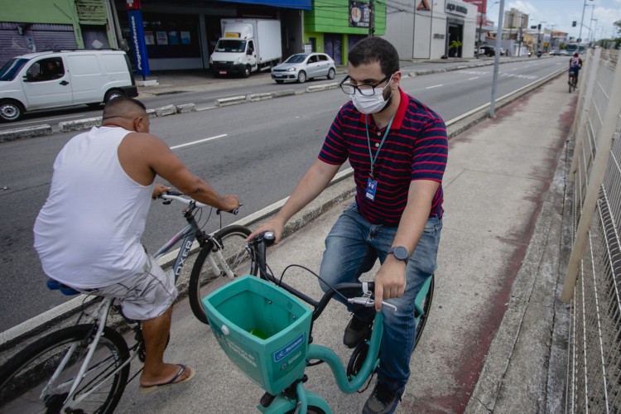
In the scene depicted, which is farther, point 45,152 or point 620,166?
point 45,152

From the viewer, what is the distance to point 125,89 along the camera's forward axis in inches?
606

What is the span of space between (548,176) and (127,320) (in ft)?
22.5

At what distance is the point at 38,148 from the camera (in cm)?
886

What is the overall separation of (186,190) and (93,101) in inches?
574

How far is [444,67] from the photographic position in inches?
1352

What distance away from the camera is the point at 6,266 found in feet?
13.5

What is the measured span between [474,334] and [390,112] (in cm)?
194

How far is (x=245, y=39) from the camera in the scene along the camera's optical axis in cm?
2498

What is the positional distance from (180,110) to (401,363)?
12565 millimetres

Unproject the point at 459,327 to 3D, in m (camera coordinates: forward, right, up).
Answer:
(3.25, 1.18, -0.95)

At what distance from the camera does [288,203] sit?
2410mm

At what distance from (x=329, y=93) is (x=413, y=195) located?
16345 mm

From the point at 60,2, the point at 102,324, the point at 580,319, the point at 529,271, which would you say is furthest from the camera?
the point at 60,2

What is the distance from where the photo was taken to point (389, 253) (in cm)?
181

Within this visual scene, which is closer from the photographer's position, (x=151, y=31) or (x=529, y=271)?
(x=529, y=271)

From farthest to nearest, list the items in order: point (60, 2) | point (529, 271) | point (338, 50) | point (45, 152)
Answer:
point (338, 50)
point (60, 2)
point (45, 152)
point (529, 271)

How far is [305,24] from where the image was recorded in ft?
111

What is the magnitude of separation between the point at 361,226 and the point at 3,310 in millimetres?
3080

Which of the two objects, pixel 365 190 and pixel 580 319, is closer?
pixel 365 190

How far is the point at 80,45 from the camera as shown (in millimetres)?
20656

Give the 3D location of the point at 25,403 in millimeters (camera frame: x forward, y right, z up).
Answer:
(2352, -1635, -1128)

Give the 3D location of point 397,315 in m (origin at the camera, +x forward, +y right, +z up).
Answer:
(2.17, 0.46, -0.58)
